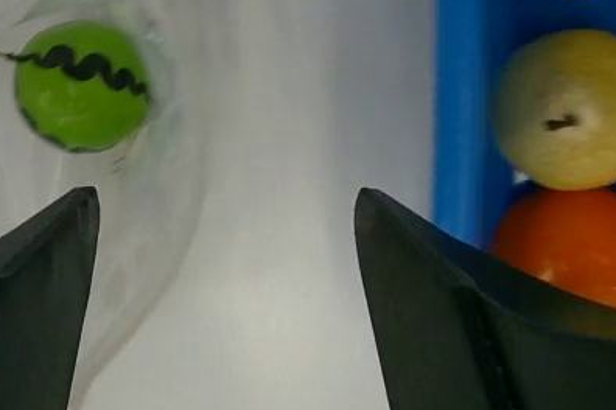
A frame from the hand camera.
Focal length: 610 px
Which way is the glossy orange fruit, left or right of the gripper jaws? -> right
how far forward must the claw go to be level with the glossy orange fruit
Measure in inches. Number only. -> 2.2
